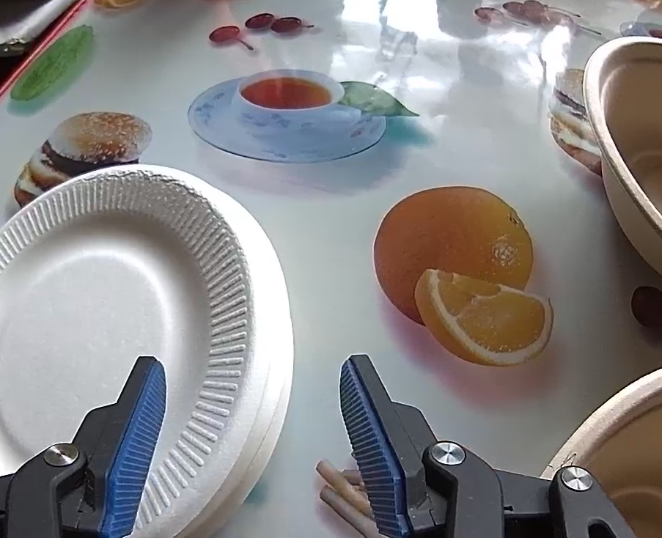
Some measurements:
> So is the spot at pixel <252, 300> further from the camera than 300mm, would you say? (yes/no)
No
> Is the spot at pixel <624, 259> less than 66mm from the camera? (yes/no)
No
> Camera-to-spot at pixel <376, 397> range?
Estimated at 98mm.
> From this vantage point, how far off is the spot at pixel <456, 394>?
About 152mm from the camera.
